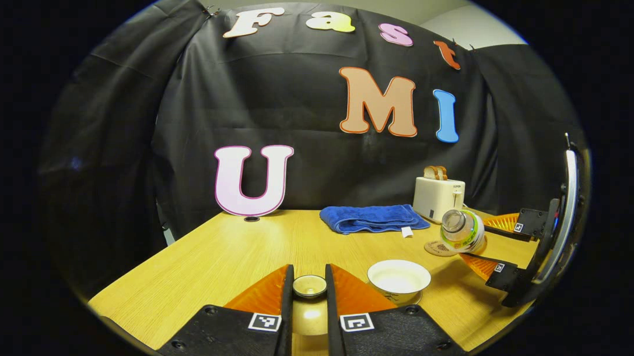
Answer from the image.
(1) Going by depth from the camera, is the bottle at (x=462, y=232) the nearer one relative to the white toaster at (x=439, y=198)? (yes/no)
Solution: yes
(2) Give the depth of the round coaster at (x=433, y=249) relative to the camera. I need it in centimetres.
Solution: roughly 33.8 centimetres
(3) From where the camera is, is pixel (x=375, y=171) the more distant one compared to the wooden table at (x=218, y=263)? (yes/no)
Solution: yes
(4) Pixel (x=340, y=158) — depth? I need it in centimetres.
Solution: roughly 70.6 centimetres
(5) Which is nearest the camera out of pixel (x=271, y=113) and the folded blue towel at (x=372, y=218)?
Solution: the folded blue towel at (x=372, y=218)
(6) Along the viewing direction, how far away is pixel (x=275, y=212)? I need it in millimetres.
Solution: roughly 685 millimetres
